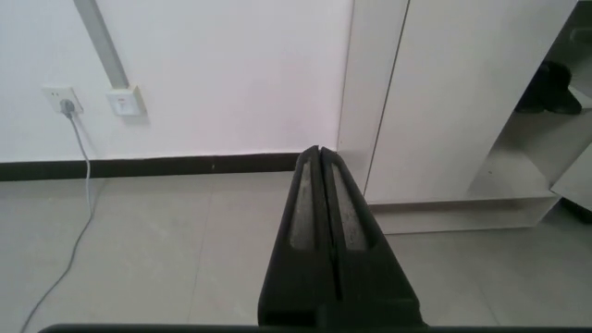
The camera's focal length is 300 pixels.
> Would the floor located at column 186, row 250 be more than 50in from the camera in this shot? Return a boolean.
false
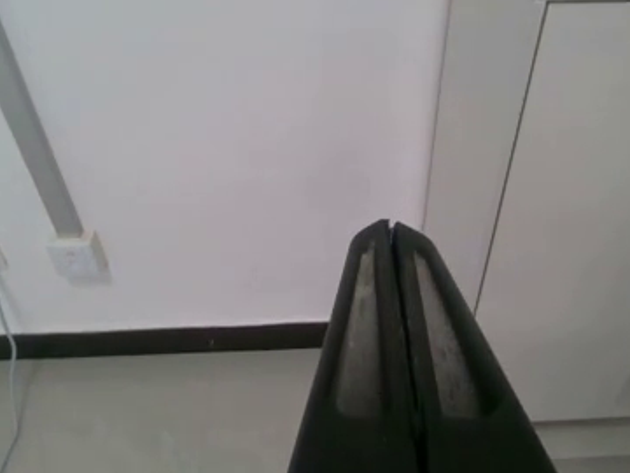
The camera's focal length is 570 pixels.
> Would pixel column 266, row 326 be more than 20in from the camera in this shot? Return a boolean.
true
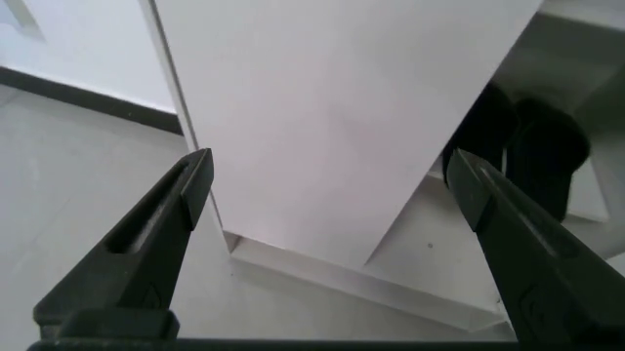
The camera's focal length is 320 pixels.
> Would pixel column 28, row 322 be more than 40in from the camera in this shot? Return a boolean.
false
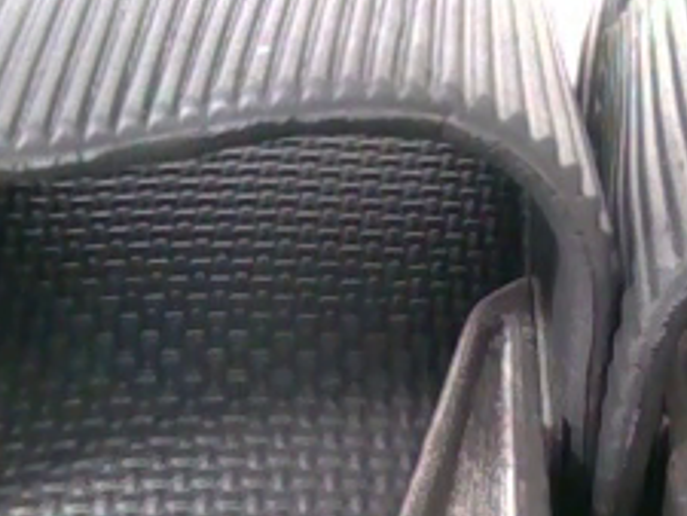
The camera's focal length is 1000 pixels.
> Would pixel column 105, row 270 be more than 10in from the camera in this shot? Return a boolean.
false
